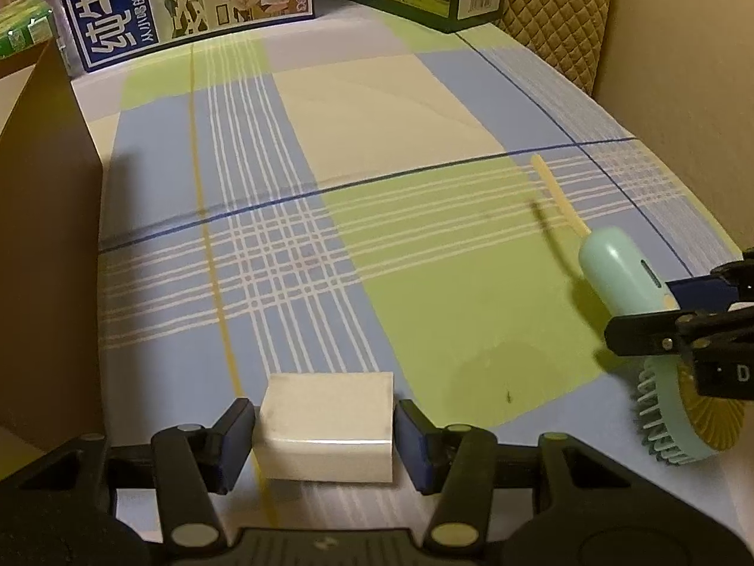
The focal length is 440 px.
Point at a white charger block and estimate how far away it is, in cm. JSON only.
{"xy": [321, 425], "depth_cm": 14.8}
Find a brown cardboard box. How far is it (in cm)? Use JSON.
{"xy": [7, 385], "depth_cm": 11.4}
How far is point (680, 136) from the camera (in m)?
0.622
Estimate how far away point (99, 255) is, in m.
0.256
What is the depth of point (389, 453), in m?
0.142
